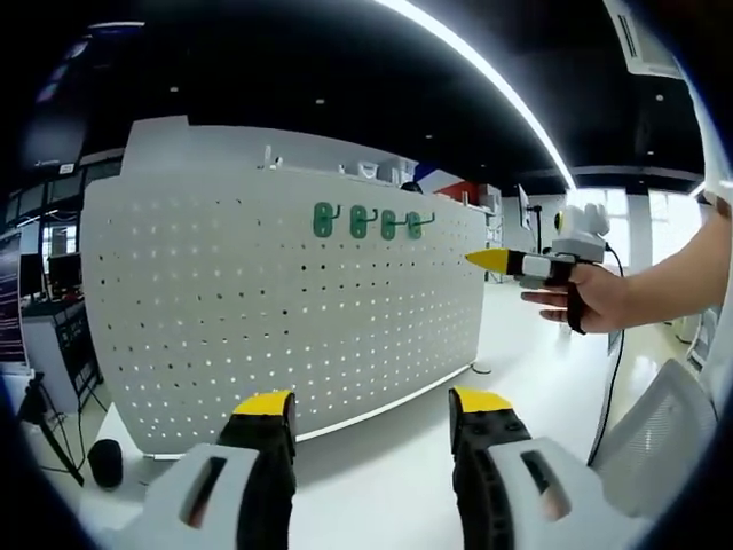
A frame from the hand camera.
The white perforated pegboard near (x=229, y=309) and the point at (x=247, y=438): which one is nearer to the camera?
the point at (x=247, y=438)

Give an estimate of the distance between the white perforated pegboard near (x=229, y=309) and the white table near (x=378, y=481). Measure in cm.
27.6 centimetres

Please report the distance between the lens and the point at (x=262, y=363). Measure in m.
0.263 metres

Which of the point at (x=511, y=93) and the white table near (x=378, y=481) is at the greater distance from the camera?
the point at (x=511, y=93)

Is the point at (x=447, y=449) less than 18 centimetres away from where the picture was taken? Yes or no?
no

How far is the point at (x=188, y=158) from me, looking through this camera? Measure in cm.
183.7 centimetres

